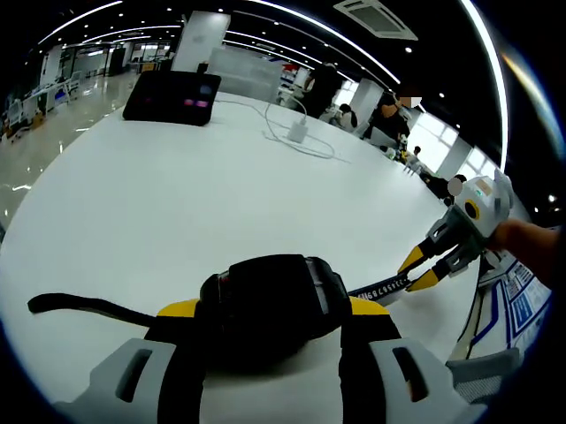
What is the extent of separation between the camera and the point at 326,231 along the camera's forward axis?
0.827ft

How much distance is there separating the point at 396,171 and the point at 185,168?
1.034 metres

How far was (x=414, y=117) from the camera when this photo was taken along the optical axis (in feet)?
14.126

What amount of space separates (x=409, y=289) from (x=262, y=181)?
0.269 metres

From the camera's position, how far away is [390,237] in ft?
1.028

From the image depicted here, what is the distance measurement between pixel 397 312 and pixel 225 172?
31.7cm

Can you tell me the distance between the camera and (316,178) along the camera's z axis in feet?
1.198

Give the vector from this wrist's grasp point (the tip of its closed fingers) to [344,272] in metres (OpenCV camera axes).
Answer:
(0.077, 0.011, 0.093)

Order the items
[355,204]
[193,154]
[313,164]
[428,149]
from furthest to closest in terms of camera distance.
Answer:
[428,149] > [313,164] > [355,204] > [193,154]

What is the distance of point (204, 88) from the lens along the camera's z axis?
0.346 m

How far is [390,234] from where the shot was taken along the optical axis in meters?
0.321

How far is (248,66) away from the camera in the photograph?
81.6 cm

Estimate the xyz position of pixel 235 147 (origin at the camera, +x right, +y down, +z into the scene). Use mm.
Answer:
(-83, -133, 345)

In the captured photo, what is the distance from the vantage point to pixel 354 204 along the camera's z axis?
0.347 meters

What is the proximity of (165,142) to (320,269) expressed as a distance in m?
0.331

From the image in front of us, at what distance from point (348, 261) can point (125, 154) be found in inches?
14.74

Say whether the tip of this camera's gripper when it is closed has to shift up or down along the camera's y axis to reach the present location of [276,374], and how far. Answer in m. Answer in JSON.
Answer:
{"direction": "down", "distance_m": 0.064}

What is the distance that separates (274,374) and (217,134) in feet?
1.357

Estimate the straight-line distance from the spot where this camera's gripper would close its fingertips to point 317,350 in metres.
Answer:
0.069

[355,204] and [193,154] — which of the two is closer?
[193,154]

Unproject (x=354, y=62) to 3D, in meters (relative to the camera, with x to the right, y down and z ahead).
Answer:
(2.190, -4.392, 3.701)

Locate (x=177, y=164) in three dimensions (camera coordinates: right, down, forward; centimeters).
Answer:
(-15.0, -7.5, 24.4)

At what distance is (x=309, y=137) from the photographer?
59.6cm

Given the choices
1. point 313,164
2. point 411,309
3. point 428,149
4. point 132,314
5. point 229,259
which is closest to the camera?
point 132,314

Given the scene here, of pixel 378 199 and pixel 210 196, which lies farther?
pixel 378 199

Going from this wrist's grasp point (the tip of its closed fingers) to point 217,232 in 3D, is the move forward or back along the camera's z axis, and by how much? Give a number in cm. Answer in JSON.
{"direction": "forward", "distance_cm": 7.2}

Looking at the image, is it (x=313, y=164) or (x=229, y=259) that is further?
(x=313, y=164)
